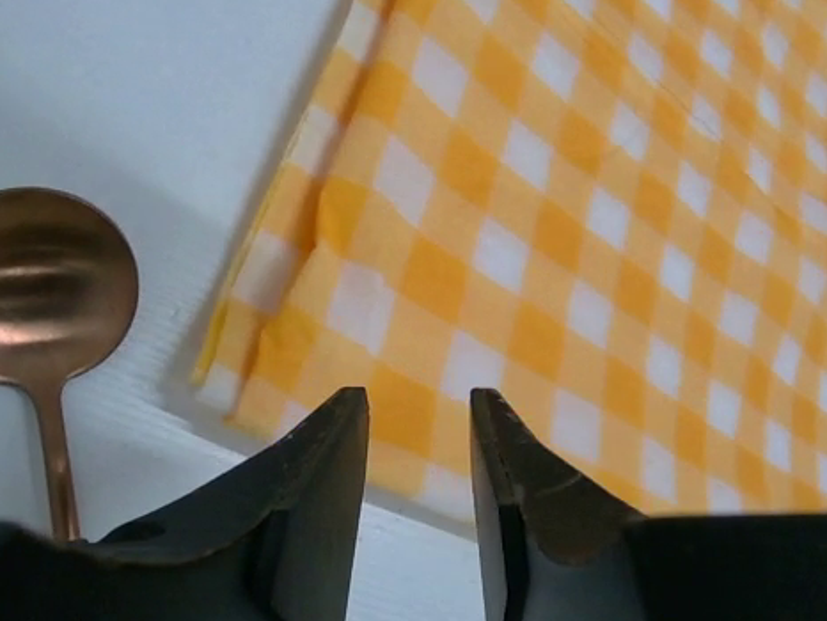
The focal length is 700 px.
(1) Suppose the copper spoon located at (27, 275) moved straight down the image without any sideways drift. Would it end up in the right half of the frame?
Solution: no
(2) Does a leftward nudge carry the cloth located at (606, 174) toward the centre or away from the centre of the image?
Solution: toward the centre
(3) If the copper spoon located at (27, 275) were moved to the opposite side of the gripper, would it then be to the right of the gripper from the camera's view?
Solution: yes
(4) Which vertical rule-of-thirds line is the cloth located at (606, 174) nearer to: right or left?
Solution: right
